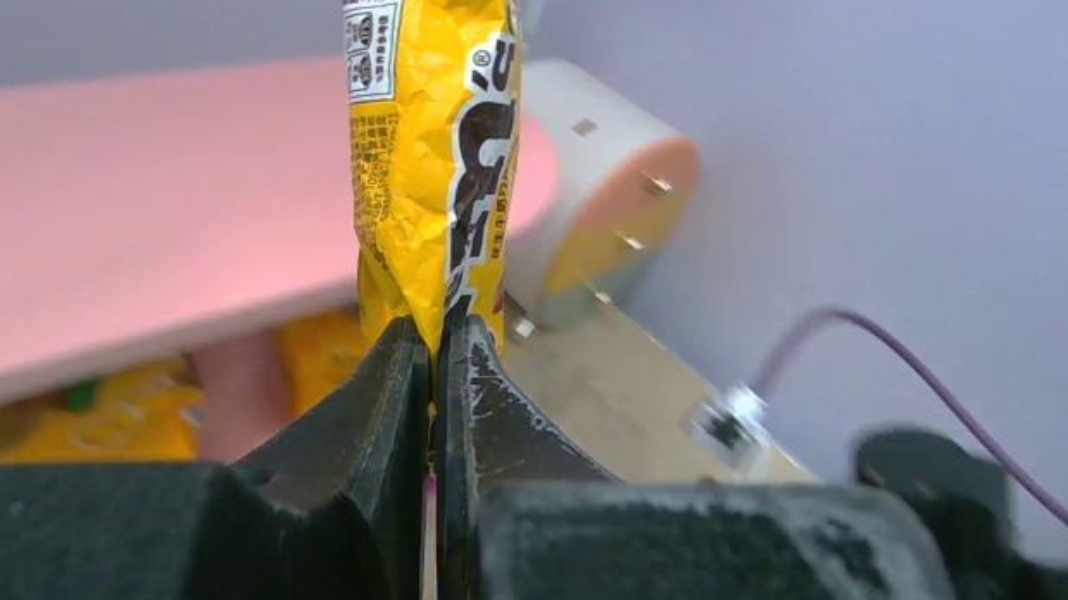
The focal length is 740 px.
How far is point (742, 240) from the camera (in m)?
0.784
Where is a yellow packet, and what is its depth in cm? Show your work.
Position in the image: (430, 18)
Edge pixels: (351, 105), (518, 105)
Size in pixels = 518 - 351 = 167 px
Actual size ≈ 3.0 cm
Distance from the camera = focal length * actual size / size in pixels = 740 * 3.0 / 167 = 13.3 cm
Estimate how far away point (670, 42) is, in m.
0.783
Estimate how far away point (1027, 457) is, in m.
0.636
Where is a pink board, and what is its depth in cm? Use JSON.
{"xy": [9, 240], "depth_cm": 29.8}
